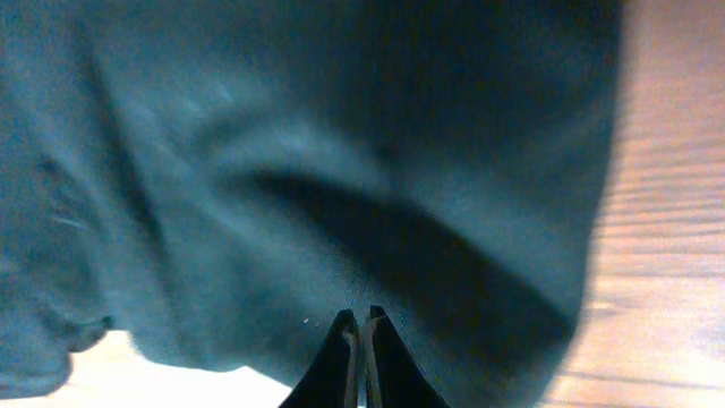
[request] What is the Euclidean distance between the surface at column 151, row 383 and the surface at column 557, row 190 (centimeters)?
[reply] 26.1 centimeters.
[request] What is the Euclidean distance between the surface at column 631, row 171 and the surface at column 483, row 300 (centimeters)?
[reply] 8.0 centimeters.
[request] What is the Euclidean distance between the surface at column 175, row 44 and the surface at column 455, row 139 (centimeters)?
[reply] 10.7 centimeters.
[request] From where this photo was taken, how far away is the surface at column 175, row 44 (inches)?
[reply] 5.1 inches.
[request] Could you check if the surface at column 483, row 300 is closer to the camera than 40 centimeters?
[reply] Yes.
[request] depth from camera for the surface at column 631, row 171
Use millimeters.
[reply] 138 millimeters.
